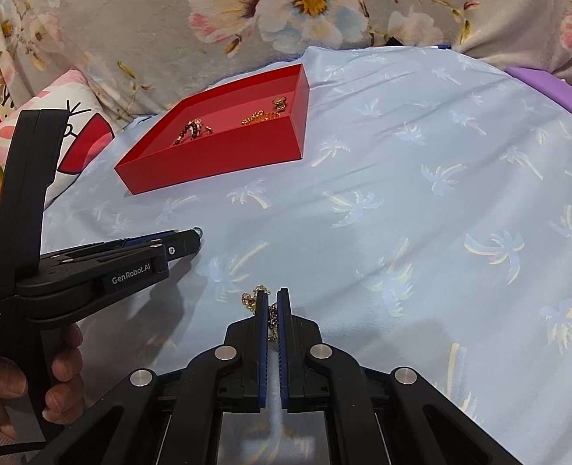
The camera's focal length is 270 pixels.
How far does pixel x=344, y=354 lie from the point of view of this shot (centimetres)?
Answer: Pixel x=344, y=354 has a depth from the camera of 7.8cm.
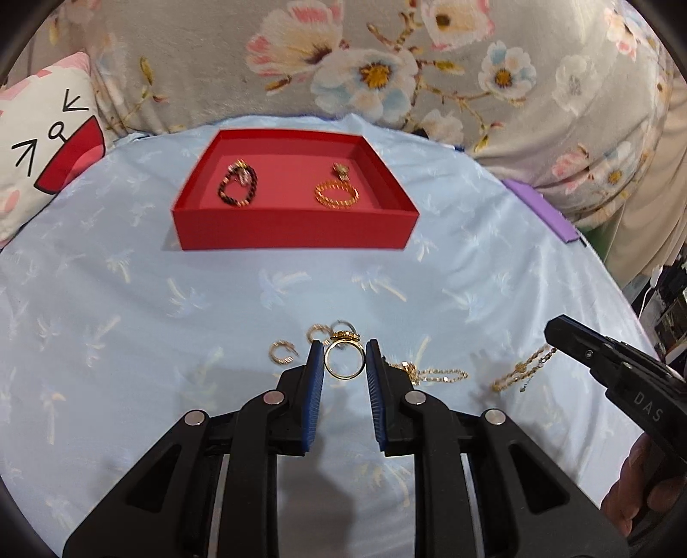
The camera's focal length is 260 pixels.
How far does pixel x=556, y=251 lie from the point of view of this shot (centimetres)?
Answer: Pixel x=556, y=251 has a depth from the camera of 40.5cm.
